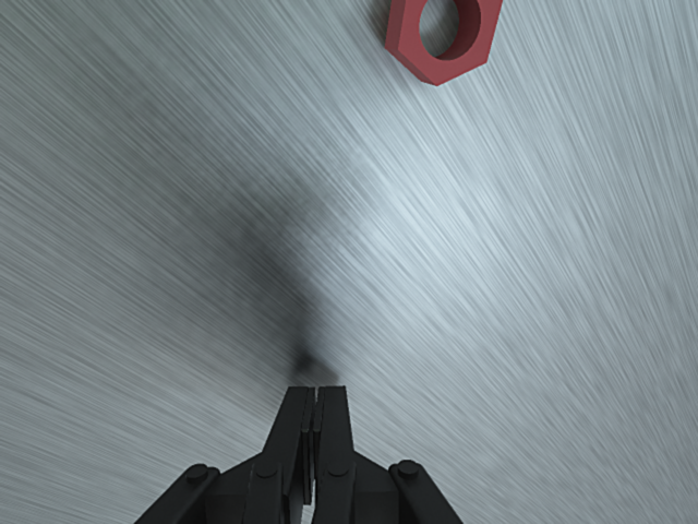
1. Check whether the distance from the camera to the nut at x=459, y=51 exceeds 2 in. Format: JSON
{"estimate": true}
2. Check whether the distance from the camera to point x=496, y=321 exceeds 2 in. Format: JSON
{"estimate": true}
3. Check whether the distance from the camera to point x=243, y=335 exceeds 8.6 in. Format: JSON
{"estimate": false}
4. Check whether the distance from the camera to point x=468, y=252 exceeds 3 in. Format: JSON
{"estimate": true}
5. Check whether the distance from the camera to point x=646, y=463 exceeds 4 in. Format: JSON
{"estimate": true}
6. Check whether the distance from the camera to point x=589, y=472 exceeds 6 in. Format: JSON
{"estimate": true}
